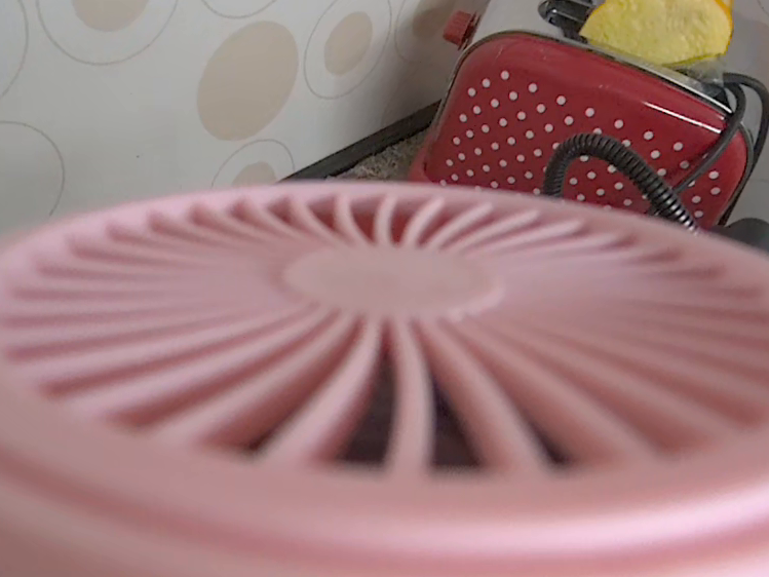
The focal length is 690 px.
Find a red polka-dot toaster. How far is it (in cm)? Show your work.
Location: (541, 89)
Edge pixels: (460, 58), (739, 102)
Size in the image = √((739 − 460)² + (102 − 58)²) = 282 px
Actual size ≈ 21.5 cm
Distance = focal length × actual size / size in the image = 690 × 21.5 / 282 = 52.6 cm
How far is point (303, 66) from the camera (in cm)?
62.2
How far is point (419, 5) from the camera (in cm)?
67.1
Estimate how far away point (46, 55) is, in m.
0.453
